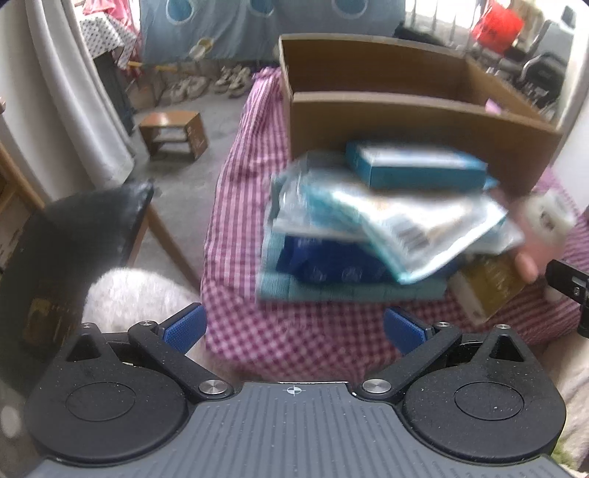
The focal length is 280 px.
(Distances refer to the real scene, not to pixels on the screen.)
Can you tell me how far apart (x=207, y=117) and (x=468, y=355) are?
1.59 m

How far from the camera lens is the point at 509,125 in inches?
8.77

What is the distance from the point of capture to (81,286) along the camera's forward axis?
313 millimetres

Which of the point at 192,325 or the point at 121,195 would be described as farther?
the point at 121,195

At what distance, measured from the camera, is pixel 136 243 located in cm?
37.7

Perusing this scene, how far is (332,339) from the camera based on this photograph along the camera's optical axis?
216 mm

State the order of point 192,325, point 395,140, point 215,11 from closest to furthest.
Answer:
point 192,325, point 395,140, point 215,11

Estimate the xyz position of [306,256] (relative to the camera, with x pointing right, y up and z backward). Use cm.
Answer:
(0.8, -1.0, -22.3)

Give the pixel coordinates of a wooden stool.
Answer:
(173,134)

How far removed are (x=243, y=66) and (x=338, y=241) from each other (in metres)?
1.85

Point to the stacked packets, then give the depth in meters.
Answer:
(383, 221), 0.174 meters

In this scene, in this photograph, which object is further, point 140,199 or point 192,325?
point 140,199

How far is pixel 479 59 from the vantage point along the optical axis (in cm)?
102.0

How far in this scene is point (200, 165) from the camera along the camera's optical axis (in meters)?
1.11

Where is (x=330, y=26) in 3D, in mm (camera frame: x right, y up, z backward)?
(211, 1351, -1323)

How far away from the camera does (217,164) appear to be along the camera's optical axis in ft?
3.62

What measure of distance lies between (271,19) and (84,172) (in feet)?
4.52

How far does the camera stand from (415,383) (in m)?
0.06

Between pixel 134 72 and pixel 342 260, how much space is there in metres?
2.17
